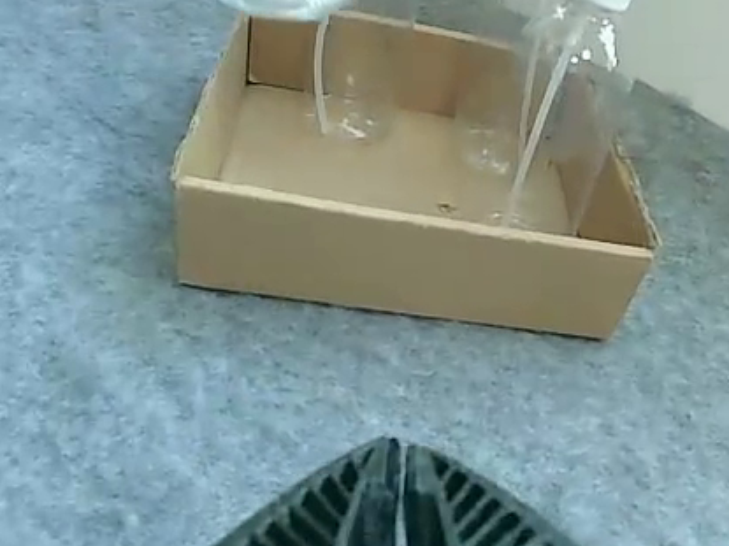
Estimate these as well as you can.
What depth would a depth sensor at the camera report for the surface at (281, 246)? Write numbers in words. Twenty-five centimetres
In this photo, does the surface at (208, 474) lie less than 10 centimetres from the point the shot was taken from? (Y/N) N
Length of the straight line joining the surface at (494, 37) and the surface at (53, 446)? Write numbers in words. Twenty-two centimetres
